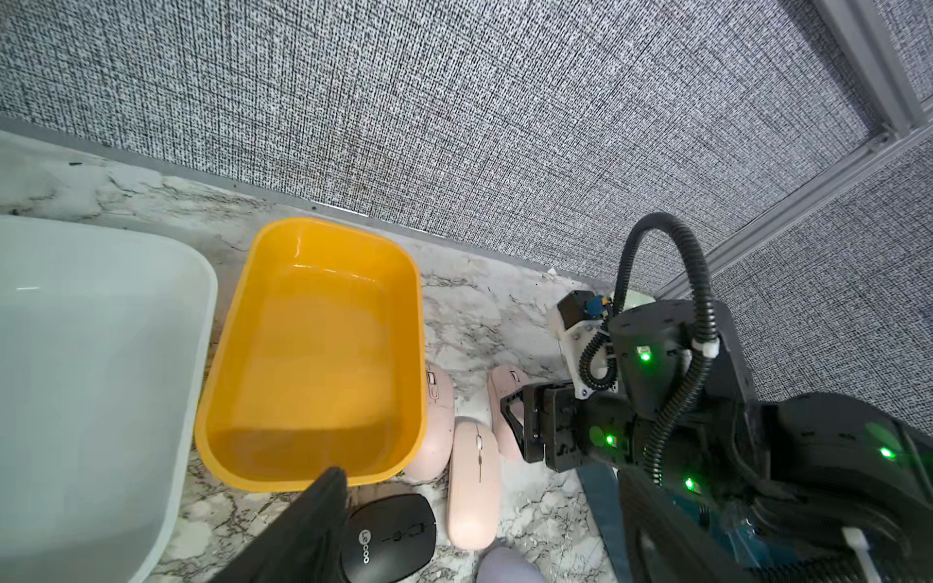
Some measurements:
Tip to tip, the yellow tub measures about 239 mm.
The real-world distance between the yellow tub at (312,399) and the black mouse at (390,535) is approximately 132 mm.
